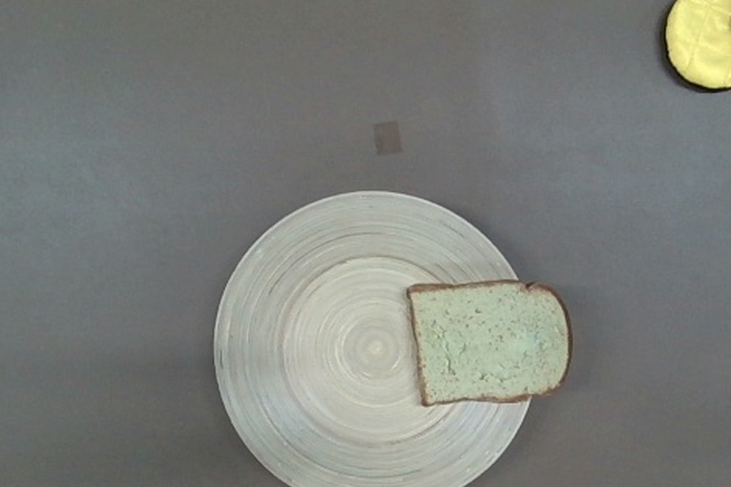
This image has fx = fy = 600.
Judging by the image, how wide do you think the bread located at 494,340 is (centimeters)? 13.9 centimeters
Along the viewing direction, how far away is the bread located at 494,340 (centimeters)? 54.1 centimeters
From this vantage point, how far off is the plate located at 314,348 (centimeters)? 58.9 centimeters
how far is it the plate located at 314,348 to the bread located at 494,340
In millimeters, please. 176 millimeters
